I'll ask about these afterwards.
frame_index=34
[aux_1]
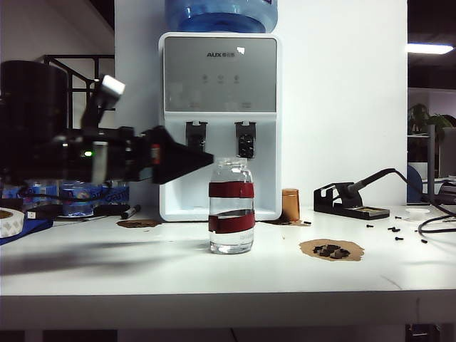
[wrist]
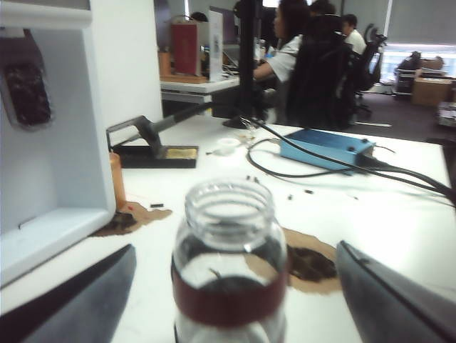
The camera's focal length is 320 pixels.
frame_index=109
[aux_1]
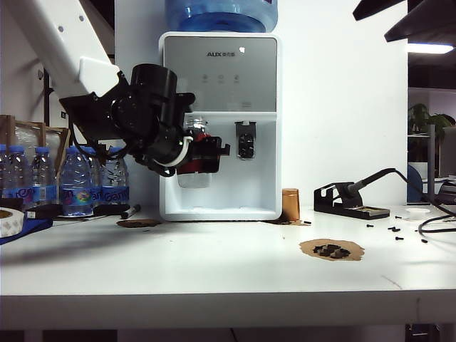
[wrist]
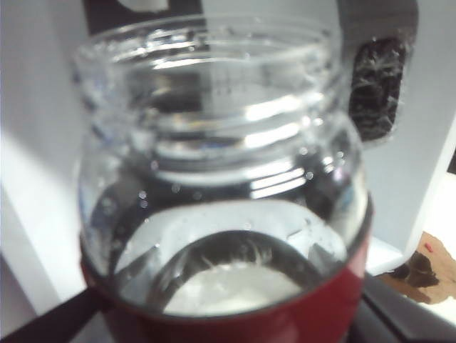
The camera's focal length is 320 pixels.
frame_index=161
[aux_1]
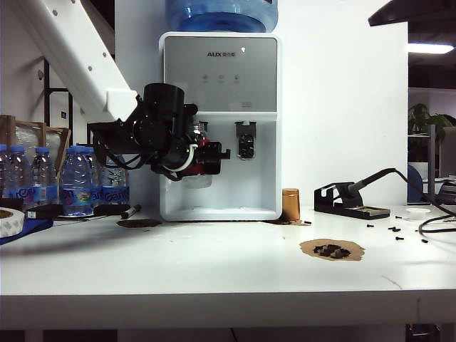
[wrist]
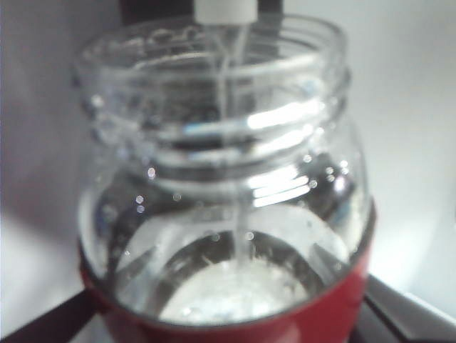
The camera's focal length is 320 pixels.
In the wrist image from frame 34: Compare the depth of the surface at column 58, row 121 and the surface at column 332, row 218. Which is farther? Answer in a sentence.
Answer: The surface at column 332, row 218 is more distant.
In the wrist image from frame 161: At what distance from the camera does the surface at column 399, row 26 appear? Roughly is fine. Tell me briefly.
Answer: Depth: 9 inches.
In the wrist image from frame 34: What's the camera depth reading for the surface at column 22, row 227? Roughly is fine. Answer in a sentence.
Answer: I'd estimate 13 inches.
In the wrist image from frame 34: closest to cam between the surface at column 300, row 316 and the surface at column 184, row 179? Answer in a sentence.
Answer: The surface at column 300, row 316 is nearer.
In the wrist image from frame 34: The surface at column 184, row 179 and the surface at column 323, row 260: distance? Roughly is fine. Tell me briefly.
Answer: About 10 inches apart.
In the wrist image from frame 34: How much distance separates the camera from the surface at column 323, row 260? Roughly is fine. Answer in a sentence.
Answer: I'd say 13 inches.
